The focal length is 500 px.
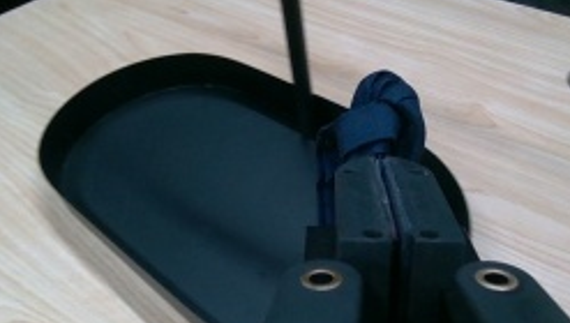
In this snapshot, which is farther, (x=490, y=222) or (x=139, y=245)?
(x=139, y=245)

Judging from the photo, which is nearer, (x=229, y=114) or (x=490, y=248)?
(x=490, y=248)

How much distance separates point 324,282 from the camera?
73 millimetres

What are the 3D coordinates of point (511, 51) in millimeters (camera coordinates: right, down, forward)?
(185, -90, 396)

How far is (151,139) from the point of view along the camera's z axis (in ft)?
1.22

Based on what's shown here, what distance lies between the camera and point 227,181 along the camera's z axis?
1.078ft

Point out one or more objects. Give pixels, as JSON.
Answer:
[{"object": "dark blue knotted cord", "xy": [375, 118]}]

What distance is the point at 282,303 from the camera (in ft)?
0.22

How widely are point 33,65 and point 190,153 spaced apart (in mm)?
218

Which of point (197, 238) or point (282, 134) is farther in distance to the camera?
point (282, 134)

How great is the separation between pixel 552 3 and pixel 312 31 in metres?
1.52

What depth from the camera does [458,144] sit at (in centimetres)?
32.6

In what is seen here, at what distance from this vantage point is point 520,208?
0.28m

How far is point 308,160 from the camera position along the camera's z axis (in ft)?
1.08

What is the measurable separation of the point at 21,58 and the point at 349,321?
0.51m

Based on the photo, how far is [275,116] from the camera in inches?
14.46

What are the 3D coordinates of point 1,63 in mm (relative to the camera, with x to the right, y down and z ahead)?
(-258, -89, 492)

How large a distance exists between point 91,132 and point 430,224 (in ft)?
1.15
